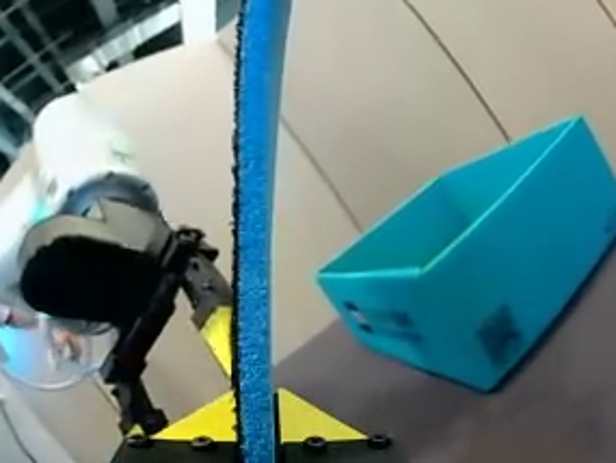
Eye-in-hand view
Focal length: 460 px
Q: What's the camera's distance to the spot at pixel [50, 230] (meters)?
A: From where the picture was taken, the spot at pixel [50, 230] is about 0.243 m away.
Q: Checking: how far is the spot at pixel [582, 5] from my camera right now (meters)?
A: The spot at pixel [582, 5] is at a depth of 1.633 m.
Q: Distance from camera to the spot at pixel [416, 232] minus distance to the spot at pixel [128, 412]: what is it (meters)?
A: Measured from the camera, the spot at pixel [416, 232] sits behind the spot at pixel [128, 412] by 0.511 m.
